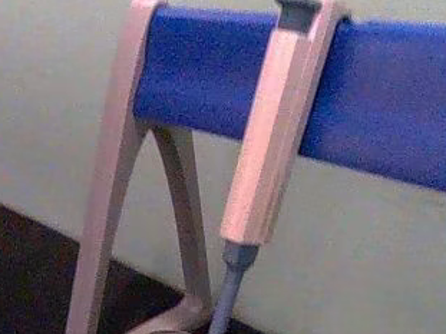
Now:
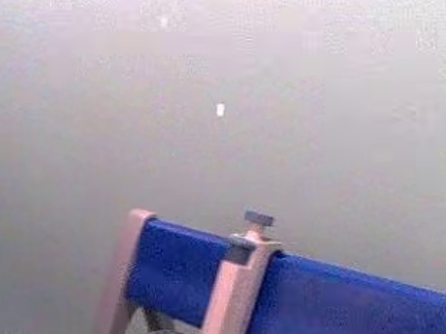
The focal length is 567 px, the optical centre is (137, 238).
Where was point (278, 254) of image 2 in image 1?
[346, 21]
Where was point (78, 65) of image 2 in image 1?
out of view
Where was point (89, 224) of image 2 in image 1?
[77, 49]
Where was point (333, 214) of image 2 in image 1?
out of view
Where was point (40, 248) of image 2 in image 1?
[22, 88]
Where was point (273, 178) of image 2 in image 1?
out of view
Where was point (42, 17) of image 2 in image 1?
out of view
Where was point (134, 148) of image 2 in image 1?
out of view
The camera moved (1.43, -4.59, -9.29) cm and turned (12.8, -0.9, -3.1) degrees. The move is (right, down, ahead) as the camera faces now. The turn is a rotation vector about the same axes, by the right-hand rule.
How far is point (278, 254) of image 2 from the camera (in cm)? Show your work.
Same point in image 1: (346, 21)
Lens distortion: small
With the camera's turn undone = (346, 21) rotated by (-12.8, 0.9, 3.1) degrees = (352, 167)
Disparity in y = 167 - 254 = -87 px
Pixels from centre = 167 - 238 = -71 px
Depth = (focal length × move down - pixels from centre × move ahead) / disparity = (567 × (-4.59) - (-71) × (-9.29)) / (-87) = (-2602.53 - 659.59) / (-87) = -3262.12 / (-87) = 37.5 cm
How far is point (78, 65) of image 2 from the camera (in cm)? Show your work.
Same point in image 1: out of view, so can't triangulate
Depth ≈ 66.7 cm
